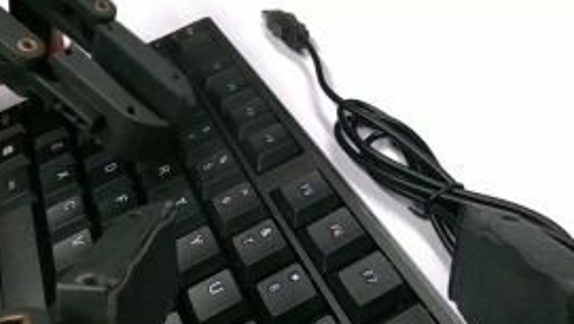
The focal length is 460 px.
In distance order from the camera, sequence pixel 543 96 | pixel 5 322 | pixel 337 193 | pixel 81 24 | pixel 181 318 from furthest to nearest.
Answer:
pixel 543 96, pixel 81 24, pixel 337 193, pixel 181 318, pixel 5 322

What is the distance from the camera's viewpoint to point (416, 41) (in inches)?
9.24

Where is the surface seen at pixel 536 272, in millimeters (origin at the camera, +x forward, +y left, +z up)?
(71, -39, -17)

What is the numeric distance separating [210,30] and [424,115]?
0.375 ft

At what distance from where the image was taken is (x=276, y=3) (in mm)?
281

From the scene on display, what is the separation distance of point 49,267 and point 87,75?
68mm

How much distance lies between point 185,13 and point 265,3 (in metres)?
0.05

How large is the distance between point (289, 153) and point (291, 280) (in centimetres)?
5.3

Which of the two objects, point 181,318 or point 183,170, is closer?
point 181,318

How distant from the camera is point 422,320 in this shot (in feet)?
0.39

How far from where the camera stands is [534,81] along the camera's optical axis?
0.667 feet

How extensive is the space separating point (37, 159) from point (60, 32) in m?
0.06

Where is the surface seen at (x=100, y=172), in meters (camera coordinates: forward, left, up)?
(0.179, 0.074, -0.004)

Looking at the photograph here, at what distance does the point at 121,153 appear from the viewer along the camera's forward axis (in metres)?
0.16

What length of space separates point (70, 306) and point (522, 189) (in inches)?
6.13

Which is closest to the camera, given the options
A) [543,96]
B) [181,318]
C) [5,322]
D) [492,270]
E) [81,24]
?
[5,322]

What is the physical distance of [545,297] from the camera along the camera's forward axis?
70mm

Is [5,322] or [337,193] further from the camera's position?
[337,193]

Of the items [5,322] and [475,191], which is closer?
[5,322]

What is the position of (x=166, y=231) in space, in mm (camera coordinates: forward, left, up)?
(84, 23, -13)

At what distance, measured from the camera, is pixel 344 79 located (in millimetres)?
225

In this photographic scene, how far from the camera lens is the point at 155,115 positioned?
0.15 m

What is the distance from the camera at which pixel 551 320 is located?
68mm
